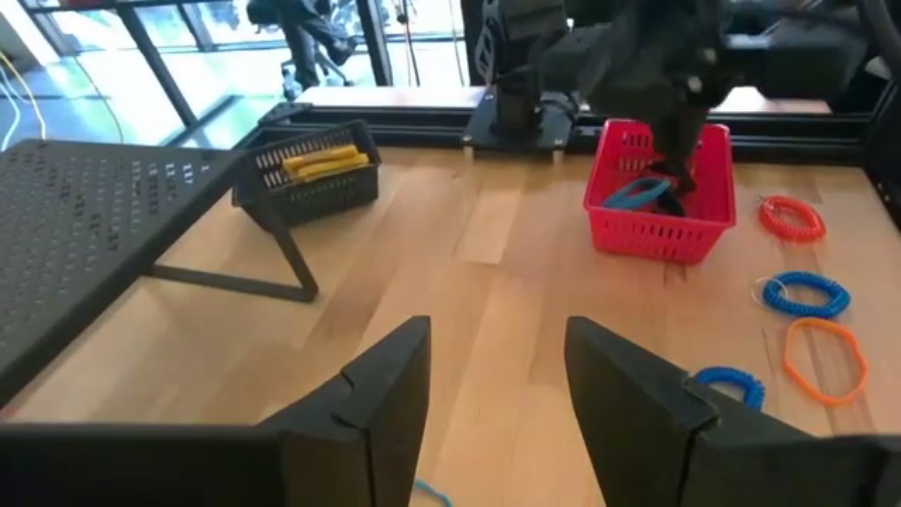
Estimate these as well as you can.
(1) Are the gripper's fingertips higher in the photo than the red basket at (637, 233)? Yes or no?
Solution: No.
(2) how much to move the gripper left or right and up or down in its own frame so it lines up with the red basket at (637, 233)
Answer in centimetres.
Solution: To line the gripper up with the red basket at (637, 233) in its own frame, it should move 14.0 centimetres to the right and 5.4 centimetres down.
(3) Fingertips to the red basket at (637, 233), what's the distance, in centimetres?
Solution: About 30.5 centimetres straight-line.
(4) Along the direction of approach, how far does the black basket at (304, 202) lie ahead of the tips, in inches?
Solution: Looks like 14.6 inches.
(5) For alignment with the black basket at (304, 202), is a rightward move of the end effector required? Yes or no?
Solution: no
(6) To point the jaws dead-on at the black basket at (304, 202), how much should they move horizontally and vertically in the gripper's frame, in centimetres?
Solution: Shift 16.9 centimetres to the left and 5.2 centimetres down.
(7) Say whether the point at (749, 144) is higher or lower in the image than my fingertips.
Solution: In the image, the point at (749, 144) appears higher than the fingertips.
